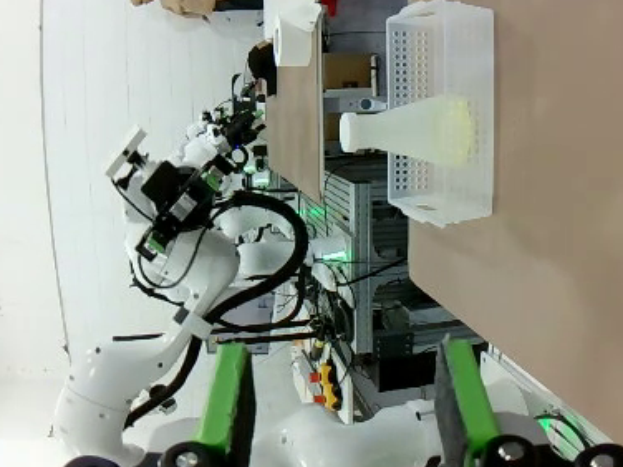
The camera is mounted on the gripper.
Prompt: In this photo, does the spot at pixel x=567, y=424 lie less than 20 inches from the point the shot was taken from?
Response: No.

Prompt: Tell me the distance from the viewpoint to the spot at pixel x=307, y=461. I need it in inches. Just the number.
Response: 32.5

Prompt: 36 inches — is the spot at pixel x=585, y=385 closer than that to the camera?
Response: Yes.

